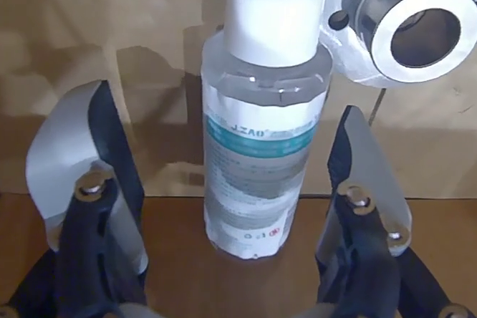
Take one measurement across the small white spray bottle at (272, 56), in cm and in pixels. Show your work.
Real size: about 3.8 cm
Edge pixels: (207, 40), (332, 72)
Size in pixels = sqrt((332 - 207)^2 + (72 - 40)^2) = 129 px
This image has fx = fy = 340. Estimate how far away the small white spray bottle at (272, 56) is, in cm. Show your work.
Depth = focal length * real size / size in pixels = 340 * 3.8 / 129 = 10.0 cm
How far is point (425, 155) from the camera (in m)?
0.158
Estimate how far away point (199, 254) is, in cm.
15.1
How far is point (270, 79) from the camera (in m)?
0.092
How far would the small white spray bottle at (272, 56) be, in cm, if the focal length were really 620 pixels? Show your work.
Depth = focal length * real size / size in pixels = 620 * 3.8 / 129 = 18.3 cm
